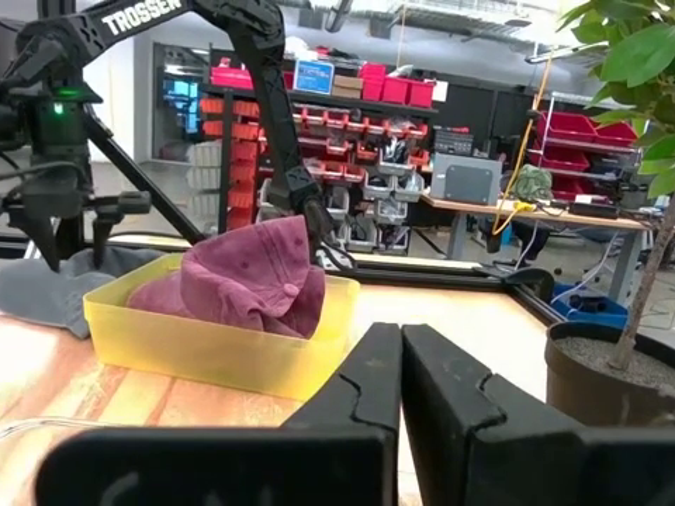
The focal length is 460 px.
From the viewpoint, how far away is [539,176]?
306.9 cm

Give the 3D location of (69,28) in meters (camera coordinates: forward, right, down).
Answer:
(0.478, -0.277, -0.232)

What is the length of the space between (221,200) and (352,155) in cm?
81.9

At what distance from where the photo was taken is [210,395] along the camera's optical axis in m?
0.425

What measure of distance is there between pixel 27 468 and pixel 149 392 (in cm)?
11.1

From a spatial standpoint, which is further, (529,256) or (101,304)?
(529,256)

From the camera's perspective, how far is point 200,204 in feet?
8.960

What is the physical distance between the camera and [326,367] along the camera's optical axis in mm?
417

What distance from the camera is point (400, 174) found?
231.7 centimetres

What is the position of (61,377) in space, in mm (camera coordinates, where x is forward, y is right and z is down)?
(428, -256, 116)

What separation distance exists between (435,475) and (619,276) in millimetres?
3455

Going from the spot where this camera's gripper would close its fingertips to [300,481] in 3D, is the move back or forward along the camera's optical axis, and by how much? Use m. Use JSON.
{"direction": "back", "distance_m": 0.075}

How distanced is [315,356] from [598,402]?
23.4 centimetres

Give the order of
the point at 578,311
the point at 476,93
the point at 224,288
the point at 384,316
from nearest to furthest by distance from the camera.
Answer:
the point at 224,288, the point at 384,316, the point at 578,311, the point at 476,93

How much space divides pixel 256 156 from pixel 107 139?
193.2 cm

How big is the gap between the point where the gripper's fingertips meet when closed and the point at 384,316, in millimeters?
542

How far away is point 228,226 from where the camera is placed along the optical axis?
8.813 ft

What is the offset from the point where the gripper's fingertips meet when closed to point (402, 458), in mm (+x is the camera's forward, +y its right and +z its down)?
(261, 39, 150)

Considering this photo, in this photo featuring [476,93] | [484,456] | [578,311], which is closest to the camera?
[484,456]

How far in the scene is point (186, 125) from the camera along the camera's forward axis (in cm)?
495.3

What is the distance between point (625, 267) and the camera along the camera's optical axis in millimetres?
2924

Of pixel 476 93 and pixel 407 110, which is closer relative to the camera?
pixel 407 110

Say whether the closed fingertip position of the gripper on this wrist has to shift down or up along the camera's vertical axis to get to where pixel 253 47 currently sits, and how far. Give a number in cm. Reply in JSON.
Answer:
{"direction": "up", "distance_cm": 28.6}

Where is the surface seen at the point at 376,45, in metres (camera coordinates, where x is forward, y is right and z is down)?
(4.800, 0.414, -2.195)

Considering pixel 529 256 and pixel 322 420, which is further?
pixel 529 256

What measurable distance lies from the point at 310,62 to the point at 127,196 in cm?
189.8

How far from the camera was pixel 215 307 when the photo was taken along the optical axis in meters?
0.431
